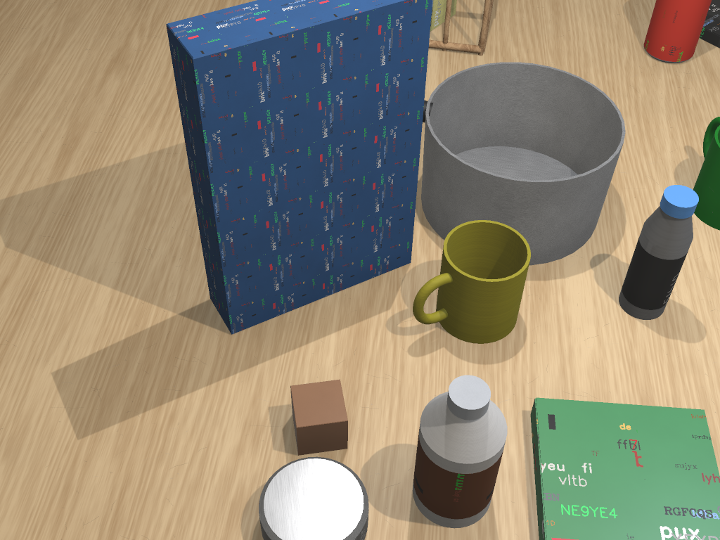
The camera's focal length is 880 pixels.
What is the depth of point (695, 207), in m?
0.77
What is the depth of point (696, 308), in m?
0.87
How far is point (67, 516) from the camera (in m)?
0.70
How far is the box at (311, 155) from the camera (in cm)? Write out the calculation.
True span ≈ 20.6 cm
Edge pixels: (191, 175), (420, 138)
Span in the image = sqrt((420 - 191)^2 + (175 - 138)^2) = 232 px
Depth = focal length * true span / span in the image = 880 * 20.6 / 232 = 78.1 cm
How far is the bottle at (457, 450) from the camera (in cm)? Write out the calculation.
True span ≈ 6.2 cm
Edge pixels: (417, 443), (500, 459)
Span in the image = sqrt((500 - 417)^2 + (459 - 443)^2) = 85 px
Depth = focal length * true span / span in the image = 880 * 6.2 / 85 = 64.2 cm
